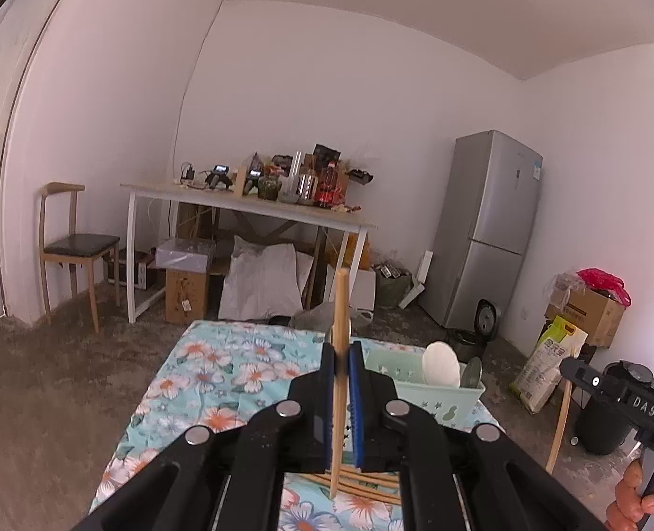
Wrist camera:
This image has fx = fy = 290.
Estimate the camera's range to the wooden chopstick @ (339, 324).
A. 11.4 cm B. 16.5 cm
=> A
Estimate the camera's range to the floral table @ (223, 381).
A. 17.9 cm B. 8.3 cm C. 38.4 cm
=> C
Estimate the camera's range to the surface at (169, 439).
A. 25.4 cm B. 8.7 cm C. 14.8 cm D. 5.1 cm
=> A
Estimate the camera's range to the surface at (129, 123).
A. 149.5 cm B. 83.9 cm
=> A
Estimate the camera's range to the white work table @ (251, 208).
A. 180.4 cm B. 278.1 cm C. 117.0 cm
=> C
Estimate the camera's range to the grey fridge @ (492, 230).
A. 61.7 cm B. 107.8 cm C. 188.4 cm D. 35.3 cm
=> C
